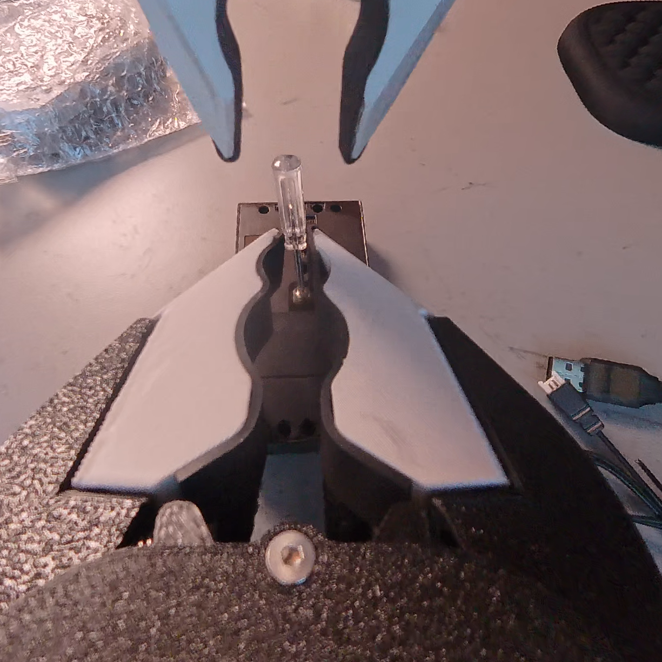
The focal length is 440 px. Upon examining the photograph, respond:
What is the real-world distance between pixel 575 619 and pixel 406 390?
3.8 cm

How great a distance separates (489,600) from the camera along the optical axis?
5.4 cm

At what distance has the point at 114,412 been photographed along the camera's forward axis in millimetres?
74

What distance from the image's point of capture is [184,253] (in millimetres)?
204

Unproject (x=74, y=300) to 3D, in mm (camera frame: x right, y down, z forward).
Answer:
(-117, -15, 190)

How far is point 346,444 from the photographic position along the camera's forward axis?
2.88 inches

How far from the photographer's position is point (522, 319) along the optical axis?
0.202 metres

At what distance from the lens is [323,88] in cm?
25.9

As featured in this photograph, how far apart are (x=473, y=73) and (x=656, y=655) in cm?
30.3

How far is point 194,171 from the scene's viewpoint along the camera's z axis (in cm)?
22.5

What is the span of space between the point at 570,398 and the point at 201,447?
15.5 centimetres

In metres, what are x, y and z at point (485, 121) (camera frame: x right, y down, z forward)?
(0.092, -0.127, 0.254)

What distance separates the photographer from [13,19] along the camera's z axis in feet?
0.689

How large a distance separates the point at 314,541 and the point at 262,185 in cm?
20.0

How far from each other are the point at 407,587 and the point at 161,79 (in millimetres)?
266

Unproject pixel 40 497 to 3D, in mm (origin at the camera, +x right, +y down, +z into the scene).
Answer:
(-42, 23, 62)

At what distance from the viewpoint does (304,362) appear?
0.161 m

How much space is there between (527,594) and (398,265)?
0.547ft
